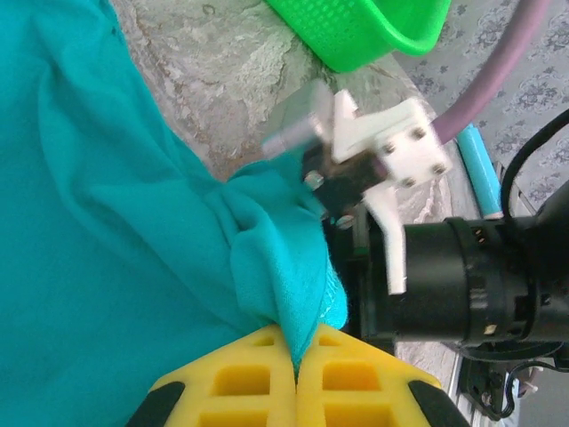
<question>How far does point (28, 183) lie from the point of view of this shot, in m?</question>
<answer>0.194 m.</answer>
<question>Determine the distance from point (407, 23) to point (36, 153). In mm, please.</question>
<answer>397 mm.</answer>
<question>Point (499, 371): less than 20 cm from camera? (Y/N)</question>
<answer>N.</answer>
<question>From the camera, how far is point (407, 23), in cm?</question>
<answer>40.3 cm.</answer>
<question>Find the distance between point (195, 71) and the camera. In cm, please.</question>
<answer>29.4 cm.</answer>
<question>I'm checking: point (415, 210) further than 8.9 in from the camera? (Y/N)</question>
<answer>Y.</answer>
